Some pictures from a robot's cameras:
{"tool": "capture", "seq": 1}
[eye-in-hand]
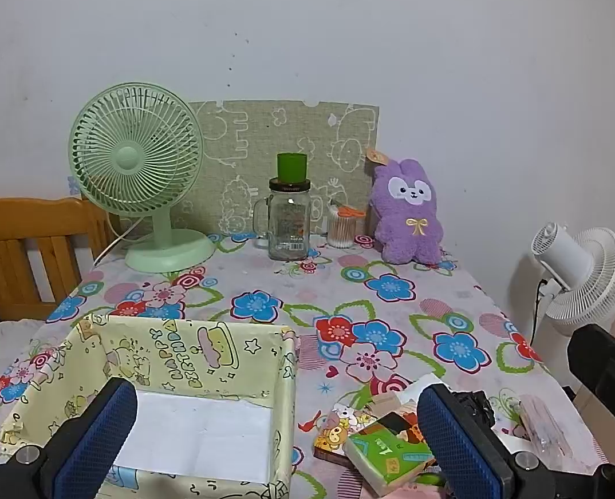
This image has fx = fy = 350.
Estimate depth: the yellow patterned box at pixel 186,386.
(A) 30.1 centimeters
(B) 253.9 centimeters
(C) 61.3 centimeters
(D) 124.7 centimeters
(A) 30.1 centimeters
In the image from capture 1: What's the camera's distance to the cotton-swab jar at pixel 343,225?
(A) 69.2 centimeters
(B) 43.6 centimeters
(A) 69.2 centimeters
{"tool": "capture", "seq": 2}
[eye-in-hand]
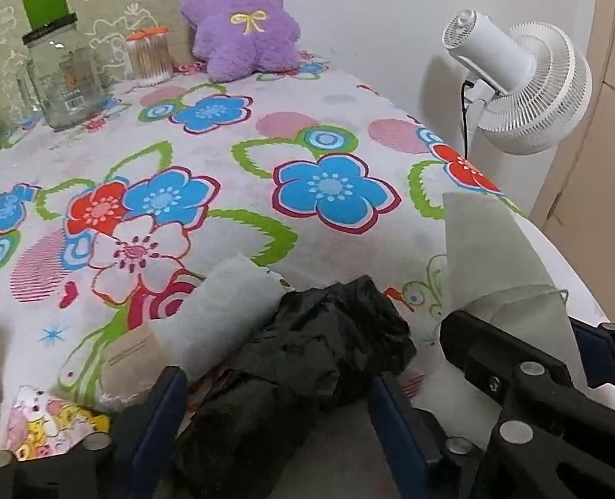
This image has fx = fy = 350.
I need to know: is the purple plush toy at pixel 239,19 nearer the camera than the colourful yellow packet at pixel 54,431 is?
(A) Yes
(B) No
(B) No
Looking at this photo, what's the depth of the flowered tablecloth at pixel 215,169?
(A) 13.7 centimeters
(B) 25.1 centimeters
(B) 25.1 centimeters
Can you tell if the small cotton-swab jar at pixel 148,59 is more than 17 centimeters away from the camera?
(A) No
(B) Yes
(B) Yes
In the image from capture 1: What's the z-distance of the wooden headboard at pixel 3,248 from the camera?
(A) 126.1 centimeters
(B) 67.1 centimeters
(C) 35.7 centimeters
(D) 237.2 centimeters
(B) 67.1 centimeters
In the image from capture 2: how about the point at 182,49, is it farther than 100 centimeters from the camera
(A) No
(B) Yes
(A) No
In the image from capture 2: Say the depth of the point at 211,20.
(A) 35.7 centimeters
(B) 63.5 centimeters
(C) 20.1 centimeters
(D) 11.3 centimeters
(A) 35.7 centimeters
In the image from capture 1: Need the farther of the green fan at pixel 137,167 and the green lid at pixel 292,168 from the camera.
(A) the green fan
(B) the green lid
(B) the green lid
